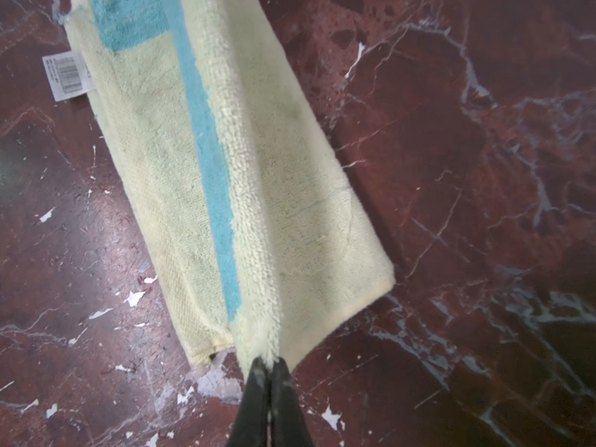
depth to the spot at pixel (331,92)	18.2 cm
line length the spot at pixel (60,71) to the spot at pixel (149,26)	7.4 cm
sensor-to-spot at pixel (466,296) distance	17.4 cm
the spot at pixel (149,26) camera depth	16.7 cm
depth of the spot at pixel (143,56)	16.4 cm
